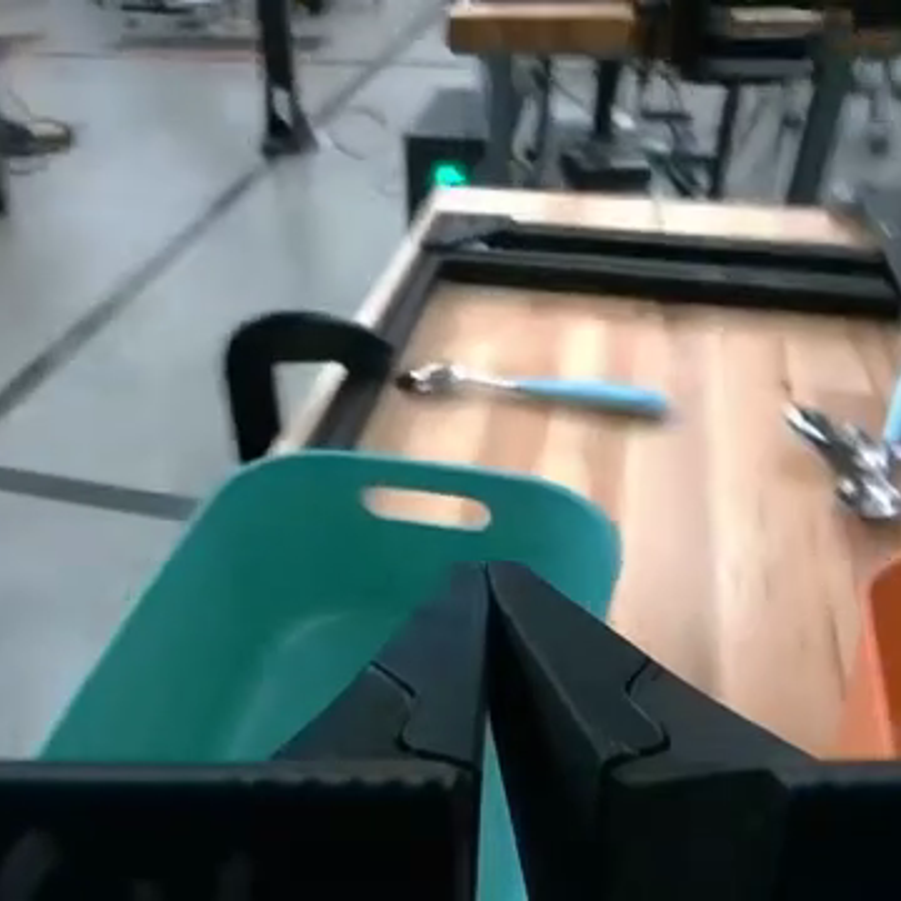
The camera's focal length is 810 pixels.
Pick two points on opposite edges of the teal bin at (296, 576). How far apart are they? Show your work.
True span ≈ 16.3 cm
Edges: (84, 686), (553, 485)
Span in the image = sqrt((553 - 84)^2 + (686 - 485)^2) = 510 px
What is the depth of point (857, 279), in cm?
54.0
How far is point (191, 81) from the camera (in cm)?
424.5
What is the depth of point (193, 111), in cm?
382.4
